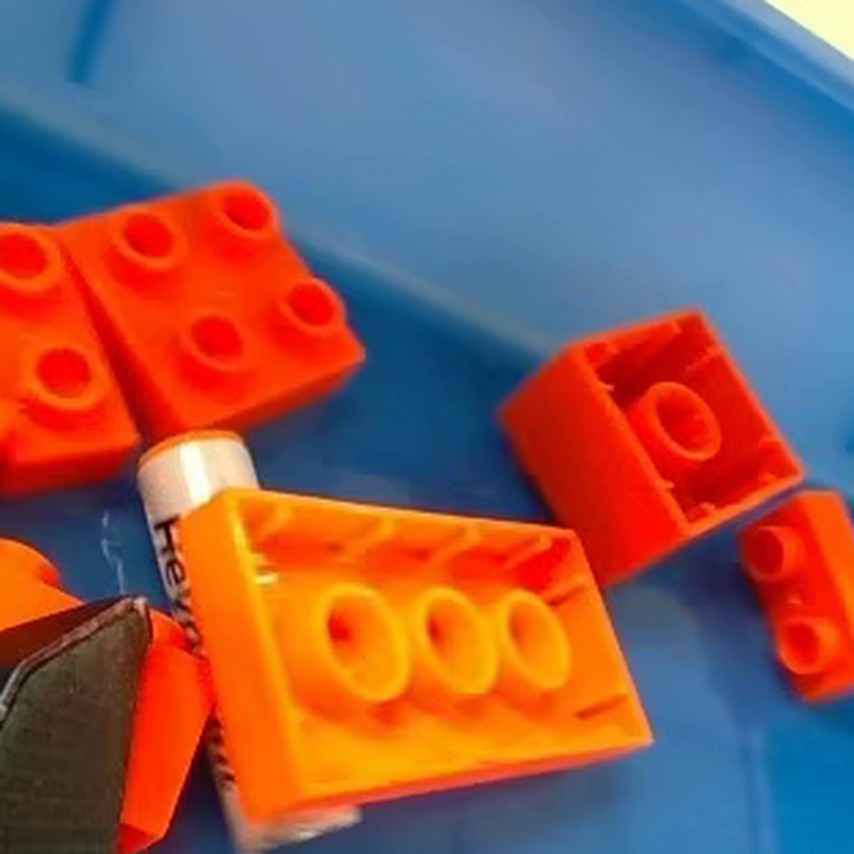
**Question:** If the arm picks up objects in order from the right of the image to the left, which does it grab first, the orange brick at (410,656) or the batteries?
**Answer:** The orange brick

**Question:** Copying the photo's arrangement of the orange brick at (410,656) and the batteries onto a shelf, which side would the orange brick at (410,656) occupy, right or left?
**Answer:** Right

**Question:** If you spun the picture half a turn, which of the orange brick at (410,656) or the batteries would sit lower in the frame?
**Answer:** The batteries

